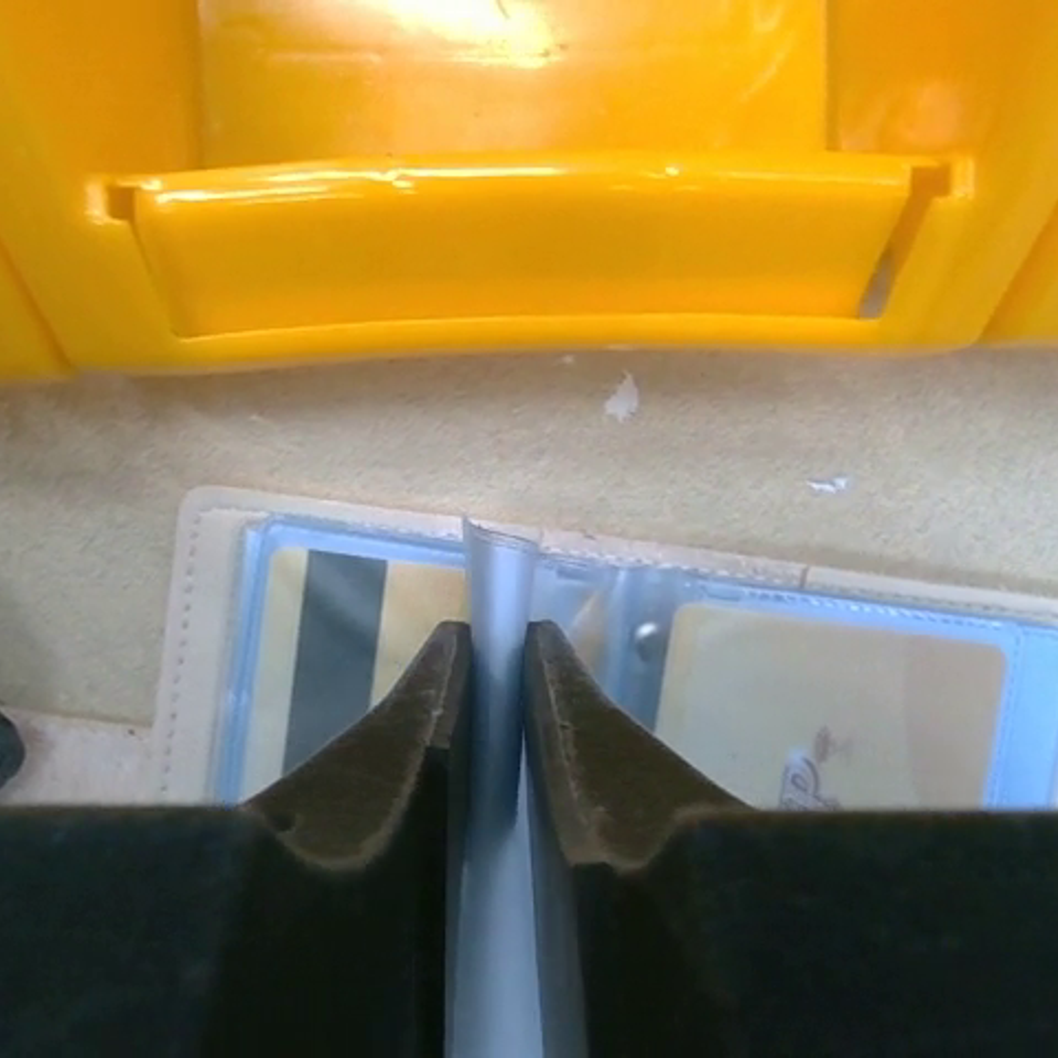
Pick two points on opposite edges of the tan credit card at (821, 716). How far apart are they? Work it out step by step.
Physical size ≈ 5.7 cm
Endpoints: (663, 694), (992, 741)
Apparent size = √((992 − 663)² + (741 − 694)²) = 332 px
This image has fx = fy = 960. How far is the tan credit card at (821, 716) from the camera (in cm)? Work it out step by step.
Distance = focal length × physical size ÷ apparent size = 960 × 5.7 ÷ 332 = 16.5 cm
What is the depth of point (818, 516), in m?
0.159
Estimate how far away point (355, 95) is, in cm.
15.0
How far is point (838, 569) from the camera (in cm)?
16.0
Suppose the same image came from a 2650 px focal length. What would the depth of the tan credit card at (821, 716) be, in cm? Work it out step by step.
Distance = focal length × physical size ÷ apparent size = 2650 × 5.7 ÷ 332 = 45.5 cm
